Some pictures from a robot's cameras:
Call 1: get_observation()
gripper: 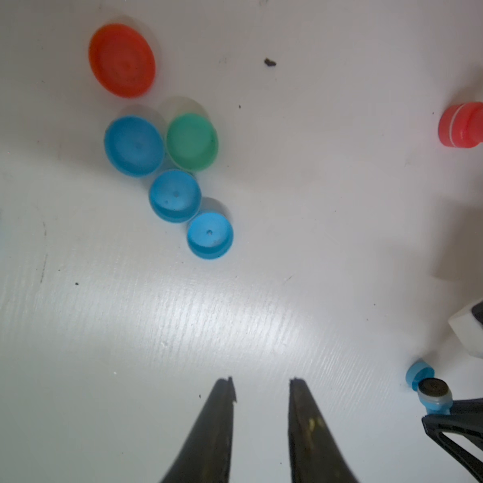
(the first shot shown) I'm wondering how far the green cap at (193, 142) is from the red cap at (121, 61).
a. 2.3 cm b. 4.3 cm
b
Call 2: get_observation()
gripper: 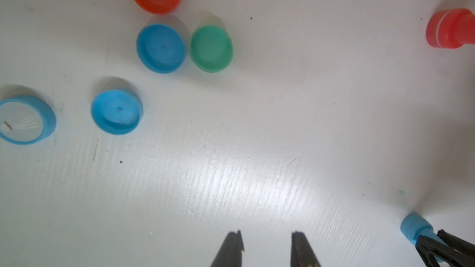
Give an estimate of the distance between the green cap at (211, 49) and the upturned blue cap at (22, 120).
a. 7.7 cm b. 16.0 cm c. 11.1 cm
c
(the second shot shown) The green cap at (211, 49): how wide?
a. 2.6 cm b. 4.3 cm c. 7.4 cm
a
